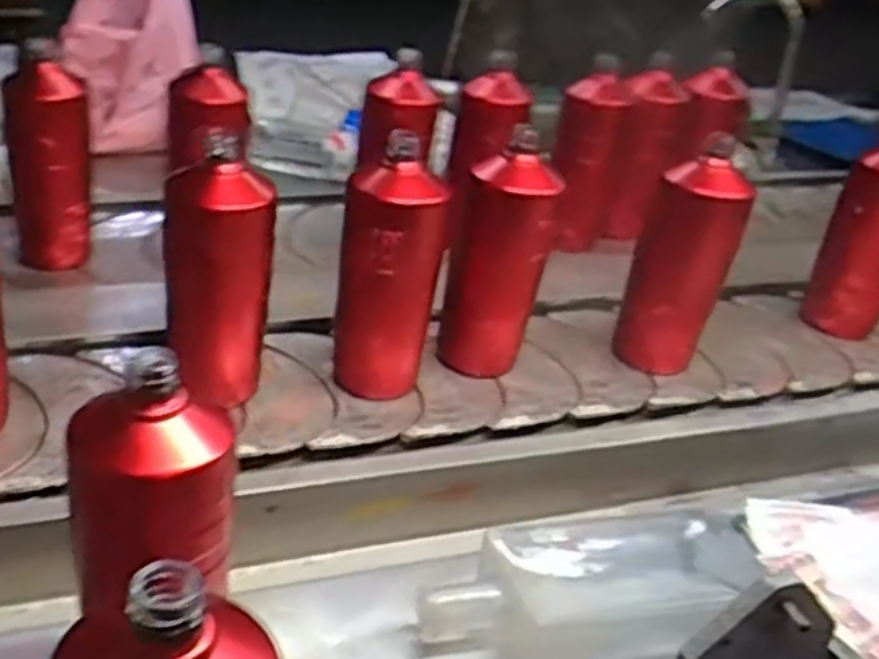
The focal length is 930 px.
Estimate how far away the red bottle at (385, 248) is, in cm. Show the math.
Opposite edges: (405, 129), (376, 401)
Actual span ~ 21.8 cm
Apparent span = sqrt((405 - 376)**2 + (401 - 129)**2) = 274 px
Distance from the camera = focal length * actual span / apparent span = 930 * 21.8 / 274 = 74.0 cm
